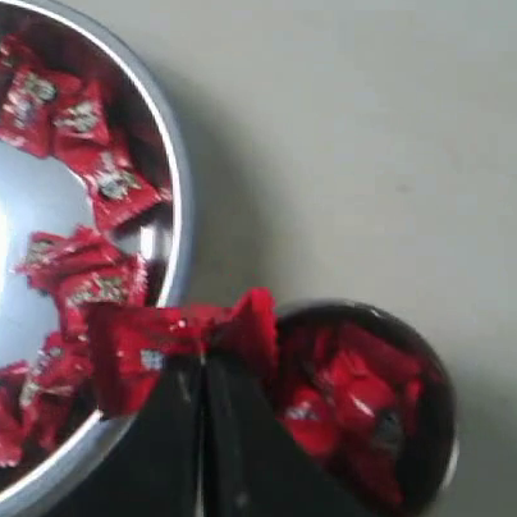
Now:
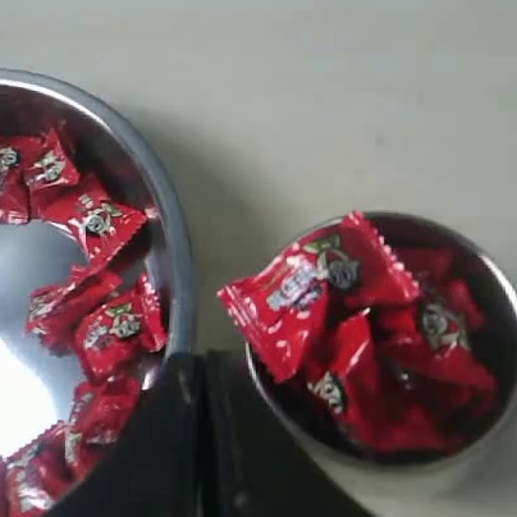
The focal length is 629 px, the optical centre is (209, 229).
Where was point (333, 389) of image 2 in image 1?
hidden
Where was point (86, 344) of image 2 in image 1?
[68, 303]
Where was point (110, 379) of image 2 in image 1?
[81, 338]
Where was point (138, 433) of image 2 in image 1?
on the gripper
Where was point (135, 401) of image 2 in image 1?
[96, 368]
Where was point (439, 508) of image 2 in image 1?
out of view
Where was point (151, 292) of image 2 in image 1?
[142, 273]
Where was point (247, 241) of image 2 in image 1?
[243, 250]
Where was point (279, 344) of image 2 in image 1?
hidden
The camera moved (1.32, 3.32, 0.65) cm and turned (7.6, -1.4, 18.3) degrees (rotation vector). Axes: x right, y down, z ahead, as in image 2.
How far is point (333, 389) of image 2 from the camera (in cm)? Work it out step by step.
Match in image 1: hidden, so can't triangulate
Depth by eye: about 15.0 cm
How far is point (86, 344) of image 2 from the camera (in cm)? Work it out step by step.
Match in image 1: (68, 303)
Lens distortion: small
Without the rotation = (68, 303) rotated by (-7.6, 1.4, -18.3) degrees = (124, 427)
Disparity in y = 427 - 344 = 83 px
Pixels from centre = 427 - 229 = 198 px
Depth = (focal length * move down - pixels from centre * move ahead) / disparity = (629 * 3.32 - 198 * 0.65) / 83 = (2088.28 - 128.7) / 83 = 1959.58 / 83 = 23.6 cm
